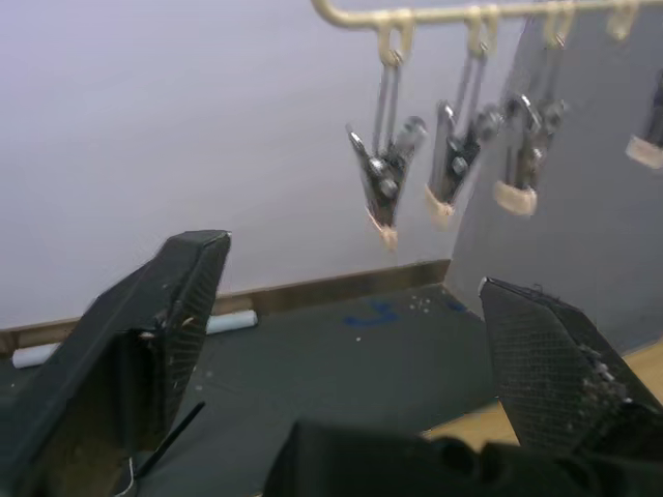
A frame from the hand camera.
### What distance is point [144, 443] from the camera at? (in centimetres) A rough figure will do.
7 centimetres.

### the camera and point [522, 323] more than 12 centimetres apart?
No.

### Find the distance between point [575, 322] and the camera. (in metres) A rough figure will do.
0.08 metres.

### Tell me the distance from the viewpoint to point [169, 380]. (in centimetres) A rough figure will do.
7 centimetres.

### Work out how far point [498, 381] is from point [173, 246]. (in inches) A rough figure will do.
3 inches.

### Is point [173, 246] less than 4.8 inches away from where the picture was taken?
Yes.

